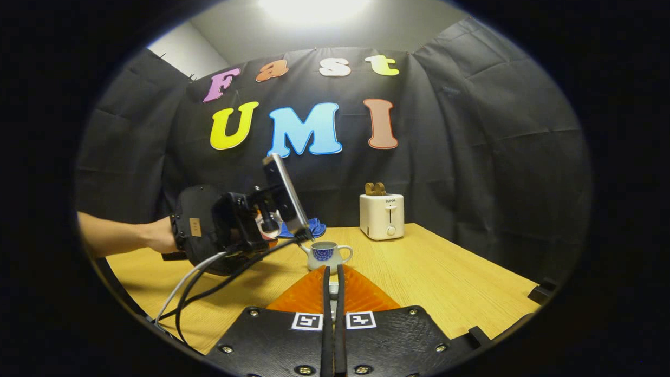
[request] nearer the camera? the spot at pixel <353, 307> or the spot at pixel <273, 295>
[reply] The spot at pixel <353, 307>
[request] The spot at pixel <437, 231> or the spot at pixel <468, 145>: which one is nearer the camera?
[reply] The spot at pixel <468, 145>
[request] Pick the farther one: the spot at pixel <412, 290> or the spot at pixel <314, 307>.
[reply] The spot at pixel <412, 290>
